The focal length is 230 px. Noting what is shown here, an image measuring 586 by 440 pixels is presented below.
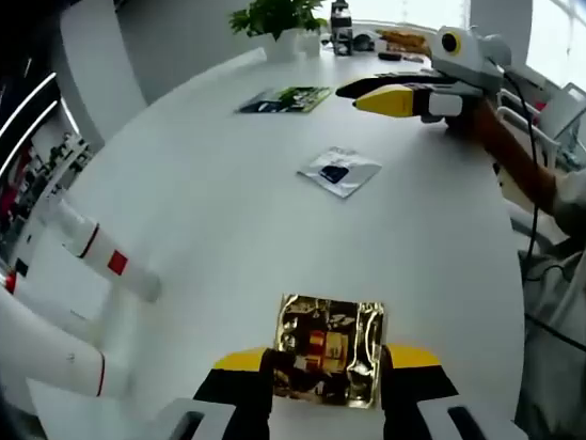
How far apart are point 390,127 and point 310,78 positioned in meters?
0.295

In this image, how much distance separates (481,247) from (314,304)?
0.142 metres

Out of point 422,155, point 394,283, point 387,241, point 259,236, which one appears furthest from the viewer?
point 422,155

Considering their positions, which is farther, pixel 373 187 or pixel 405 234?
pixel 373 187

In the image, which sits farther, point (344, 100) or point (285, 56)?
point (285, 56)

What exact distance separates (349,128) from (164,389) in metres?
0.330

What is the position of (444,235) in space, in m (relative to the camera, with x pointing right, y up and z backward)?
(0.118, -0.009, -0.148)

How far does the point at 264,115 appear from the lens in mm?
336

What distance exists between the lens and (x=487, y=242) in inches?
5.30

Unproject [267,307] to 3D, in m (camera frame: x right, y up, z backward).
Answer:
(-0.018, -0.058, -0.143)

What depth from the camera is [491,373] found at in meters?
0.076

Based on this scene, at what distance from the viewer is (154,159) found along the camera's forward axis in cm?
34.0

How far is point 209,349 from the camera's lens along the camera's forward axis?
0.428 ft

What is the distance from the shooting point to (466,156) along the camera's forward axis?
20.5cm

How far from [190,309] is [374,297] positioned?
5.33 inches

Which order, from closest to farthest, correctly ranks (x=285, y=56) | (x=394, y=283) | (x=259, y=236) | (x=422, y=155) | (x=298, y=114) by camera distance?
(x=394, y=283) → (x=259, y=236) → (x=422, y=155) → (x=298, y=114) → (x=285, y=56)

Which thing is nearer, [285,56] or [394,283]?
[394,283]

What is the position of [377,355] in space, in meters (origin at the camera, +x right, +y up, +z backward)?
(0.045, -0.073, -0.101)

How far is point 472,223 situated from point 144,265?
310 mm

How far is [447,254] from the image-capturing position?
13.8 centimetres

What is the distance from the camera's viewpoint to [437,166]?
199 millimetres

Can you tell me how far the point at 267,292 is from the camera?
0.493ft

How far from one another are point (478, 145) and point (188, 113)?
1.878ft
